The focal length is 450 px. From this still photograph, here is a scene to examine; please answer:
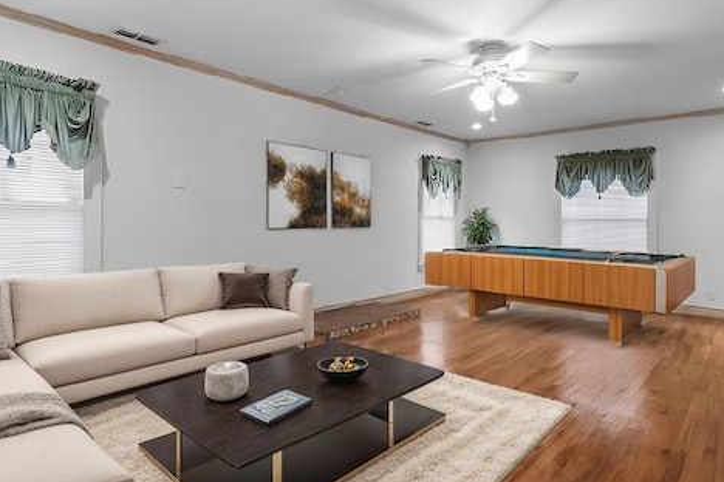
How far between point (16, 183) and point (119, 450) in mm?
2207

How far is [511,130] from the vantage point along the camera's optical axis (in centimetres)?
661

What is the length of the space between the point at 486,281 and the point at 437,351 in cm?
123

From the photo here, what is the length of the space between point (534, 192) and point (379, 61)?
3.73 metres

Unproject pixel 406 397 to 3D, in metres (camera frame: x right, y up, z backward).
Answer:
(0.28, -0.99, -2.80)

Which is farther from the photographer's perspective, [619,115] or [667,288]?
[619,115]

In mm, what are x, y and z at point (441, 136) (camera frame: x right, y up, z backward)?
(1263, 1620, -7071)

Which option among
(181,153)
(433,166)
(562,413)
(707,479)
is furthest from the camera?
(433,166)

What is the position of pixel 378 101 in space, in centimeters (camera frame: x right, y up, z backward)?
(21, 162, -534)

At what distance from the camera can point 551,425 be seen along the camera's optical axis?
2.42 metres

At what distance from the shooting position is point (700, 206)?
5.26 metres

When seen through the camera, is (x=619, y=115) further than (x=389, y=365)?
Yes

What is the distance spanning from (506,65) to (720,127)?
347 centimetres

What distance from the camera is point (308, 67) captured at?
428 centimetres

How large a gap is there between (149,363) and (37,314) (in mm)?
761

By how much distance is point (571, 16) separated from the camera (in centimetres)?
307

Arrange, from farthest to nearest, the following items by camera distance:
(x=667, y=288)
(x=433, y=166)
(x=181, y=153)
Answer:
(x=433, y=166) → (x=181, y=153) → (x=667, y=288)

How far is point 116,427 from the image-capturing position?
2549mm

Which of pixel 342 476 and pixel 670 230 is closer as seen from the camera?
pixel 342 476

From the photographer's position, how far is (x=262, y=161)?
4825 millimetres

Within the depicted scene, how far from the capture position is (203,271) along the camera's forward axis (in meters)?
3.87

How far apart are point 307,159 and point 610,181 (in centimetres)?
397

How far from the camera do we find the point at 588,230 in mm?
6184
